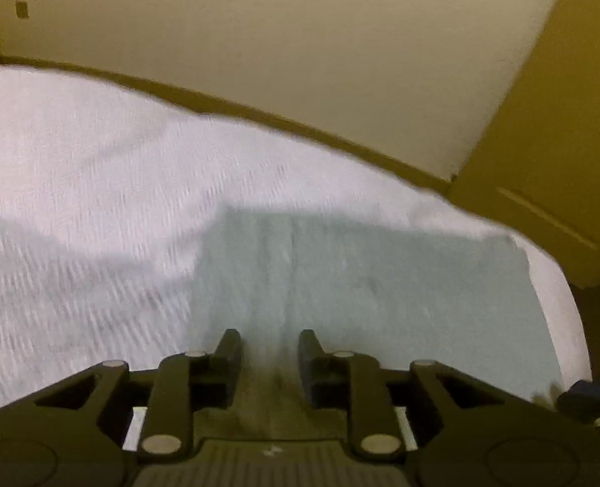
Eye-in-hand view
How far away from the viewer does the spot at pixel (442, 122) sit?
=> About 111.6 cm
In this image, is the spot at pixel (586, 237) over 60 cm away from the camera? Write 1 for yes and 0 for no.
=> 1
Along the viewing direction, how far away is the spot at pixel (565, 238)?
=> About 111.8 cm
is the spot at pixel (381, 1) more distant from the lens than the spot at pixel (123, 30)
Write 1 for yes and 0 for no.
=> 0
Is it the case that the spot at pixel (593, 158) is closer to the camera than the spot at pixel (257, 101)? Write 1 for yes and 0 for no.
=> 1
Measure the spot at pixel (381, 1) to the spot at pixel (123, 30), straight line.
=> About 89.2 cm
